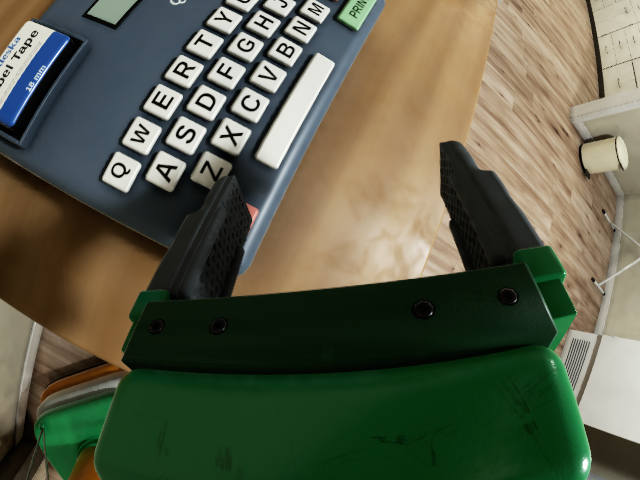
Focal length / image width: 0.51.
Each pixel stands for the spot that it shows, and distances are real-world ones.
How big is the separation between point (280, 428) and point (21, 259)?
0.830ft

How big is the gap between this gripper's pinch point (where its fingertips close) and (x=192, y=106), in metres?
0.100

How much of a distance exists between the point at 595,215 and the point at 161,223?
9.814 ft

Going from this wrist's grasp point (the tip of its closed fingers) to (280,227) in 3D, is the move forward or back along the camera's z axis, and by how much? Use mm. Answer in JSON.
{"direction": "forward", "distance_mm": 96}

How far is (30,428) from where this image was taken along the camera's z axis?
2.481 ft

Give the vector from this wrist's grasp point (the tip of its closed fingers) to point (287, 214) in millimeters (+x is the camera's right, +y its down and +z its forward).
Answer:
(-34, 8, 98)

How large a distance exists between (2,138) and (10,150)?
0.46 inches

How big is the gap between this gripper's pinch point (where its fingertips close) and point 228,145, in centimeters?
7.4

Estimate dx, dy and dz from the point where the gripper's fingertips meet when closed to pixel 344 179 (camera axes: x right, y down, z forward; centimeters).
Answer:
(1.1, -2.3, 11.5)

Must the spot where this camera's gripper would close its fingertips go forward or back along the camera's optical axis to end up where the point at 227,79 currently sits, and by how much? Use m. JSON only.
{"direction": "forward", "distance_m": 0.028}

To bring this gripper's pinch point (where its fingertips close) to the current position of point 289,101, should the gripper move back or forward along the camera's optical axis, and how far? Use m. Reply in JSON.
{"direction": "forward", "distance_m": 0.042}

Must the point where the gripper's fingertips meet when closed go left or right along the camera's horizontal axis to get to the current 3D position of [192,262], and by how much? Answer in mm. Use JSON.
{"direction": "left", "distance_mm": 52}

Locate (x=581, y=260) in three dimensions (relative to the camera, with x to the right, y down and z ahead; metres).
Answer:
(1.951, 0.153, 1.899)

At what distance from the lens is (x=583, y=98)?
80.75 inches

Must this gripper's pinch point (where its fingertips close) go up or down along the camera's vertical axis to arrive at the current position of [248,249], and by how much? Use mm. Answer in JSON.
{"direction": "down", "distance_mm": 33}

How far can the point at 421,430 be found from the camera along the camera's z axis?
0.042 meters

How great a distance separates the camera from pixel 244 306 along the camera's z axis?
71 millimetres

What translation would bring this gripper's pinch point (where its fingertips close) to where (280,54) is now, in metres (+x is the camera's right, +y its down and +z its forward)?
(-0.035, -0.095, 0.039)

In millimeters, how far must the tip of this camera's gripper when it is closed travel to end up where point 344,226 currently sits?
116

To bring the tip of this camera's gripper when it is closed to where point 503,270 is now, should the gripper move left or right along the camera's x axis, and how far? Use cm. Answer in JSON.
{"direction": "right", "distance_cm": 3.0}
